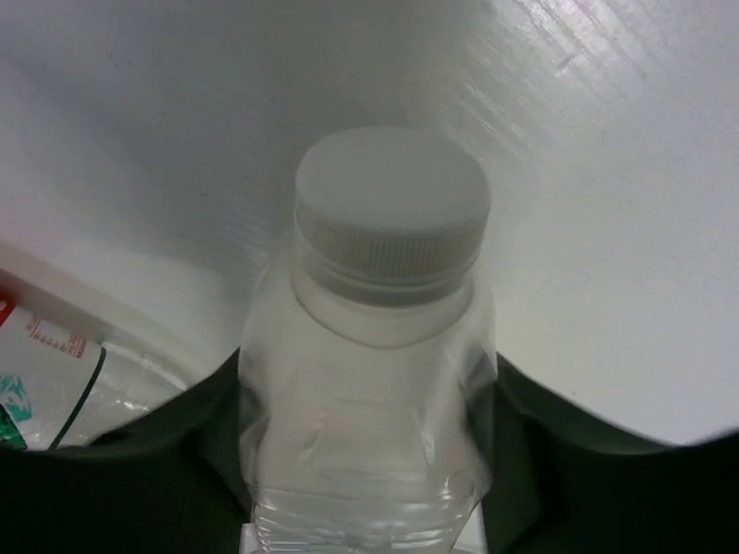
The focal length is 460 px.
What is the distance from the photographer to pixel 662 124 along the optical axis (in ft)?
0.410

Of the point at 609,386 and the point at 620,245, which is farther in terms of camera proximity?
the point at 609,386

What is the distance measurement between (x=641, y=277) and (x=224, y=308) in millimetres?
160

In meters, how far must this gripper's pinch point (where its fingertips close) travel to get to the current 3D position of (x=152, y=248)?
0.084

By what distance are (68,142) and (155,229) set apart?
0.035 meters

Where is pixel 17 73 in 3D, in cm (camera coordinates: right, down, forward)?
(-9.3, -5.4, 11.7)

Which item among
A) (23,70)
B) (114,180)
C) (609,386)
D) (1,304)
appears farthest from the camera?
(609,386)

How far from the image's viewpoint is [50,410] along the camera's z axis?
15.8cm

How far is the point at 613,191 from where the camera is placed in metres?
0.141

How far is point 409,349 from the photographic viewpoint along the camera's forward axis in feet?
0.423

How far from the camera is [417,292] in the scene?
129 mm

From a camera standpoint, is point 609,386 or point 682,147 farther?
point 609,386

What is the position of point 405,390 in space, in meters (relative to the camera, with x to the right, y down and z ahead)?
(0.008, 0.029, 0.122)

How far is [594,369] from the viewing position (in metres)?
0.210

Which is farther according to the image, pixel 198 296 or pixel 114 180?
pixel 198 296

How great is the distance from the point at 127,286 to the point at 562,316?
0.172 metres

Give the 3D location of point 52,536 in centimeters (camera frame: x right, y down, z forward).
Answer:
(-2.1, 1.6, 2.9)

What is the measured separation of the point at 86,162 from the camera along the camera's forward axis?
13.5cm

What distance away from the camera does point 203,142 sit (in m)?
0.130

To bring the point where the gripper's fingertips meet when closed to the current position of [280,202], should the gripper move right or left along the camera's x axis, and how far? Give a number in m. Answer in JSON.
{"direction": "left", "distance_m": 0.028}

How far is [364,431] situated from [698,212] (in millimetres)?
127

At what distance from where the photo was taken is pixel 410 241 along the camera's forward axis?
4.75 inches

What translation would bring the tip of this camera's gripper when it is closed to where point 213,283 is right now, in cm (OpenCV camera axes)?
(-6.0, -2.1, 2.3)

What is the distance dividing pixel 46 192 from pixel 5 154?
0.56 inches

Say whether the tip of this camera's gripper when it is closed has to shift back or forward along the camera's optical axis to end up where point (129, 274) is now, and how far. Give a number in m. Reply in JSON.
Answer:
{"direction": "forward", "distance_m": 0.020}

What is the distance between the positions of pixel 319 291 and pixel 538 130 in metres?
0.076

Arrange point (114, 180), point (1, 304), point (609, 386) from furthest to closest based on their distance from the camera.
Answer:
point (609, 386), point (1, 304), point (114, 180)
